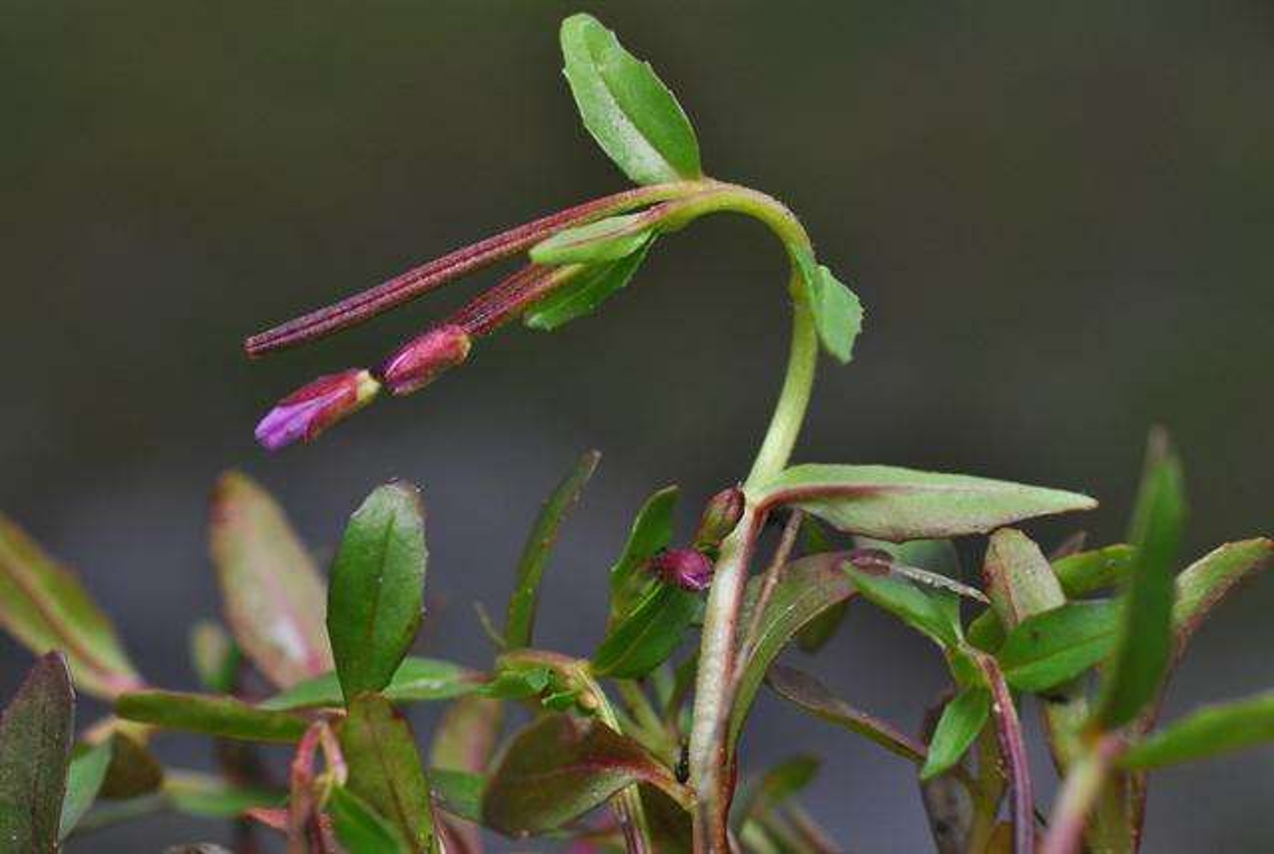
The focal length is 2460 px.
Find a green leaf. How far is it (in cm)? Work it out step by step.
Pixel: (910, 500)
Edge pixels: (759, 492), (1089, 508)
Apparent size = √((1089 - 759)² + (508 - 492)²) = 330 px
Physical size ≈ 1.4 cm
Distance = focal length × physical size / apparent size = 2460 × 1.4 / 330 = 10.4 cm
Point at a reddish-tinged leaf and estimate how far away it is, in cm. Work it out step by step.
Pixel: (267, 584)
Edge pixels: (229, 472), (301, 679)
Apparent size = √((301 - 229)² + (679 - 472)²) = 219 px
Physical size ≈ 1.2 cm
Distance = focal length × physical size / apparent size = 2460 × 1.2 / 219 = 13.5 cm
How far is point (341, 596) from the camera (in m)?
0.103
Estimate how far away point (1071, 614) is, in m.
0.100
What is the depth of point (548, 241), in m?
0.101
